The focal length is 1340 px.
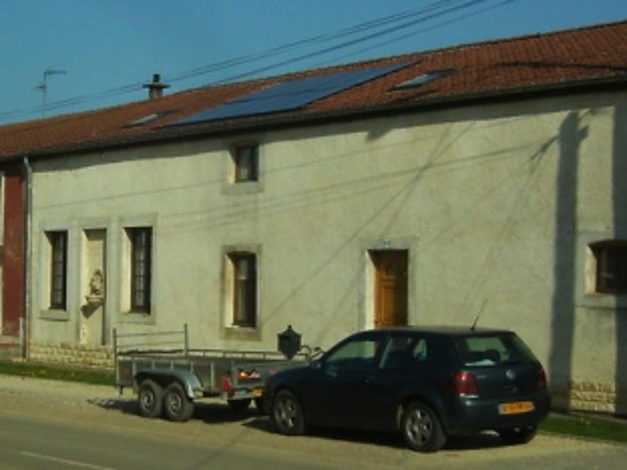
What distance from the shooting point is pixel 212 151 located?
2943 cm

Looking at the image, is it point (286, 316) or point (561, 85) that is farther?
point (286, 316)

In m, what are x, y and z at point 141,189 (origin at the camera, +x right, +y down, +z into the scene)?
(-4.02, -1.06, 31.34)

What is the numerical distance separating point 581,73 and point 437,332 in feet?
22.4

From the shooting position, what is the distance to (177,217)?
30240 mm

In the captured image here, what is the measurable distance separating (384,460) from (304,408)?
8.53 ft

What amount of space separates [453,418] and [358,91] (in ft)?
38.2

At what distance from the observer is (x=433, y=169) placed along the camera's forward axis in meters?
24.5

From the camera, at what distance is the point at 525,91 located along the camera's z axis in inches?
899

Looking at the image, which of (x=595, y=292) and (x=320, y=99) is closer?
(x=595, y=292)

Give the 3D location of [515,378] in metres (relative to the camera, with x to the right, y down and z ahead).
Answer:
(2.58, 1.86, 17.71)

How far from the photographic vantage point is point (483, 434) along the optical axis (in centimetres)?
1946

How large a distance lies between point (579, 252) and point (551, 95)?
8.63 feet

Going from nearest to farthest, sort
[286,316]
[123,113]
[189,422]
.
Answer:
[189,422] < [286,316] < [123,113]

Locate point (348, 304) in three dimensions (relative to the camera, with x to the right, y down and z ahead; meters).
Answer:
(0.67, 1.33, 26.07)

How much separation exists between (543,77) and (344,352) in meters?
6.93

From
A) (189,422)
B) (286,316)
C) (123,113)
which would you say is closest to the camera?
(189,422)

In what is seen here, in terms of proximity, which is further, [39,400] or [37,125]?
[37,125]

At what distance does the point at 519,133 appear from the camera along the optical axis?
2314 centimetres

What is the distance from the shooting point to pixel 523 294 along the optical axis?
2298cm

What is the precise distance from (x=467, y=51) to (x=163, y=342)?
9.21 m

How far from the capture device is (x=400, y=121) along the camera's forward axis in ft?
82.2

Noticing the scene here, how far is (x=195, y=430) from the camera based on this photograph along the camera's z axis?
2017cm
